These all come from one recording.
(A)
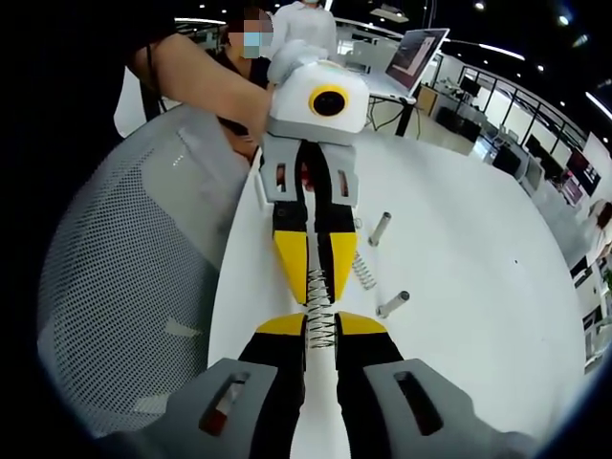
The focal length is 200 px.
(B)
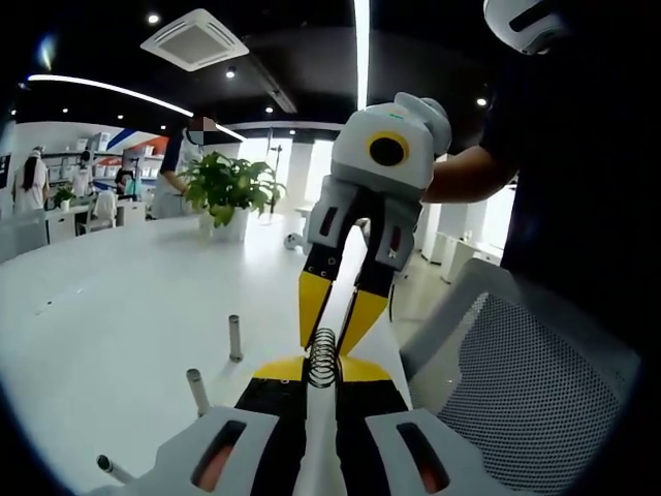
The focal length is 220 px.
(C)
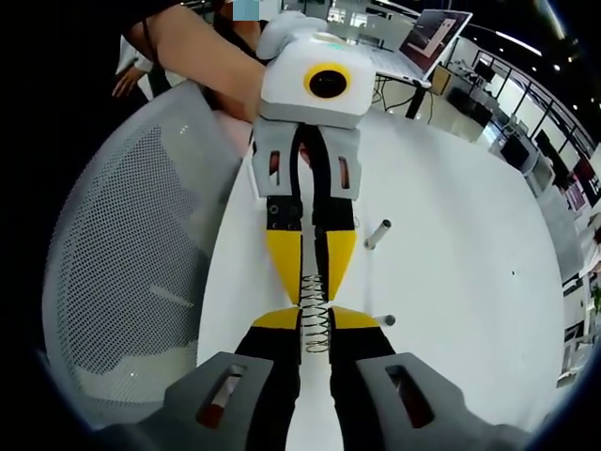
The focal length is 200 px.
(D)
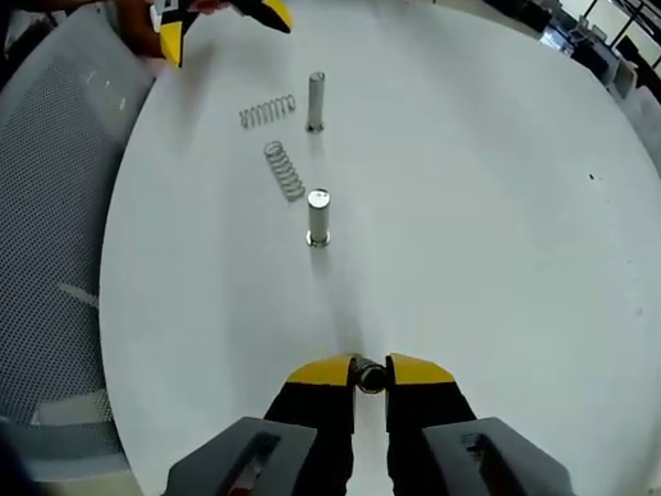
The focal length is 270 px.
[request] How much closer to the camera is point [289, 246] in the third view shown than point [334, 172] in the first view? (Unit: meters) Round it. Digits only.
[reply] 0.04
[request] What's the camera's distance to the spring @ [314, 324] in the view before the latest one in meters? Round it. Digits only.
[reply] 0.11
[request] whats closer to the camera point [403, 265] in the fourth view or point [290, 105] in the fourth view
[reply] point [403, 265] in the fourth view
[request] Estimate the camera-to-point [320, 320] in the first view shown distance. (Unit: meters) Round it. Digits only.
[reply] 0.12
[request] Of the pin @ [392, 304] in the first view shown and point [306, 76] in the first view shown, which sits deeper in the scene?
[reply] pin @ [392, 304] in the first view shown
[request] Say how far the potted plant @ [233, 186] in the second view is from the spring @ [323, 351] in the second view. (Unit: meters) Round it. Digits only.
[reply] 0.69
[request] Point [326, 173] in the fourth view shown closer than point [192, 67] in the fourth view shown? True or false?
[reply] true
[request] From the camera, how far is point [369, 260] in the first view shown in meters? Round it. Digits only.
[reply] 0.26
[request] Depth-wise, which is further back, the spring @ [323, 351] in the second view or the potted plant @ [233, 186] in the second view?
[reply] potted plant
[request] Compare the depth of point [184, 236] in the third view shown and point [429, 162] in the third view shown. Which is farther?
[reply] point [429, 162] in the third view shown
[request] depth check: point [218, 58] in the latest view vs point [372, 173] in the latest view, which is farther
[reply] point [218, 58] in the latest view
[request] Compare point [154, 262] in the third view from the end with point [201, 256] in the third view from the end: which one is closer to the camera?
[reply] point [154, 262] in the third view from the end
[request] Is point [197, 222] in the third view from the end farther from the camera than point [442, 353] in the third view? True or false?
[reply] true
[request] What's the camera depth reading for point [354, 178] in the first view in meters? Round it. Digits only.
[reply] 0.16
